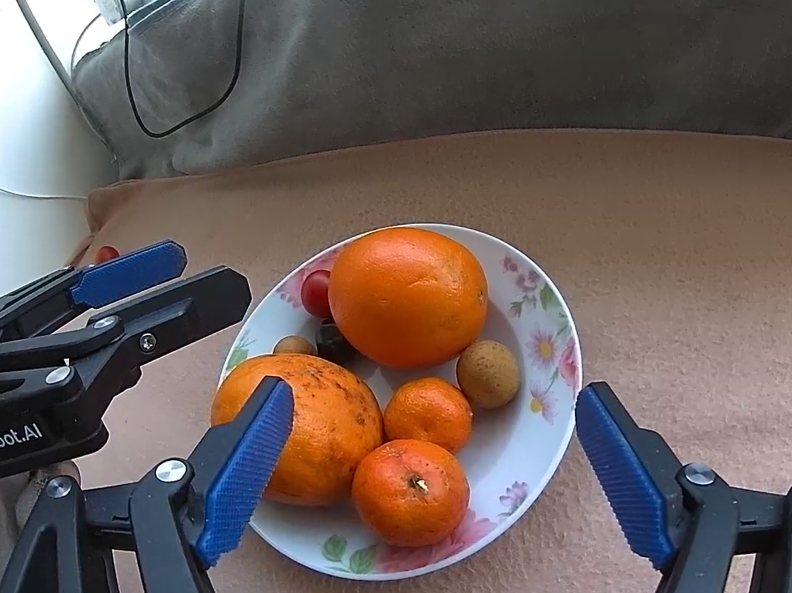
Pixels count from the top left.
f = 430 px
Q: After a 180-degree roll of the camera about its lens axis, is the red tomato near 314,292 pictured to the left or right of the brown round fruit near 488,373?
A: Right.
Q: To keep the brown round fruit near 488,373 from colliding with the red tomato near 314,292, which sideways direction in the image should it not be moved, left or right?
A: Left.
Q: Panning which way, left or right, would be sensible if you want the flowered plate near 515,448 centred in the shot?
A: Right.
